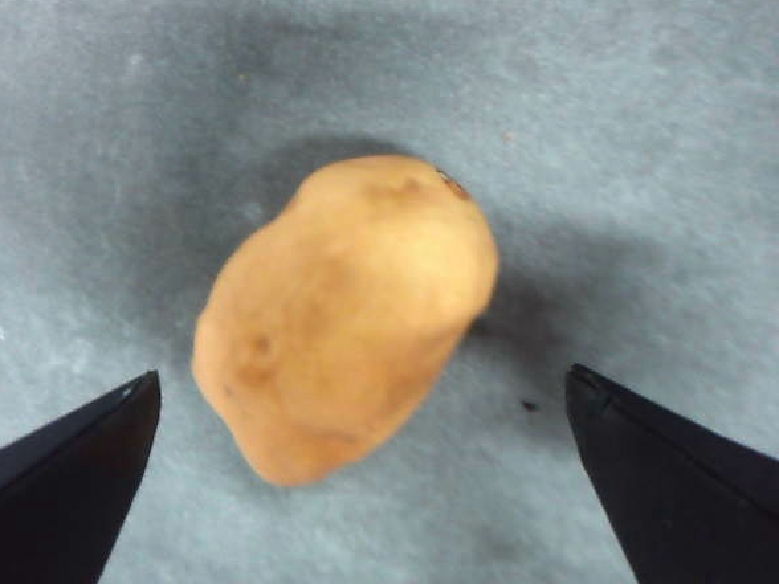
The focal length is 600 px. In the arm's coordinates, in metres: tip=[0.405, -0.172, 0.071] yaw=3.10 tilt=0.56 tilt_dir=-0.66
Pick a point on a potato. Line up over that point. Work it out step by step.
Potato: pixel (345, 313)
Spot straight below the gripper: (380, 381)
Offset right in the picture ≈ -0.008 m
Offset up in the picture ≈ 0.016 m
Picture right, in the arm's axes = (cos(yaw), sin(yaw)) = (cos(3.10), sin(3.10)) = (-0.999, 0.042)
Picture up, in the arm's axes = (-sin(yaw), cos(yaw)) = (-0.042, -0.999)
Move = offset right × picture right + offset up × picture up = -0.008 × (-0.999, 0.042) + 0.016 × (-0.042, -0.999) = (0.007, -0.016) m
Target = tip + move = (0.405, -0.172) + (0.007, -0.016) = (0.412, -0.188) m
Distance to move = √(0.007² + (-0.016)²) = 0.017 m
Lined up to begin with (within 0.02 m)? 0.017 < 0.02, so yes
